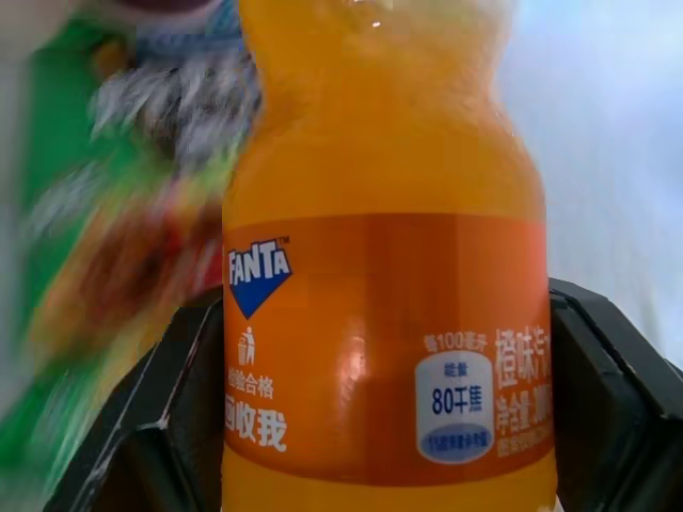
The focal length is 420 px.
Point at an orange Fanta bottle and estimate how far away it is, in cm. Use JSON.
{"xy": [384, 267], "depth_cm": 5.9}
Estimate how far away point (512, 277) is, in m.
0.06
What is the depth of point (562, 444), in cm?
6.9
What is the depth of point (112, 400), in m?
0.06
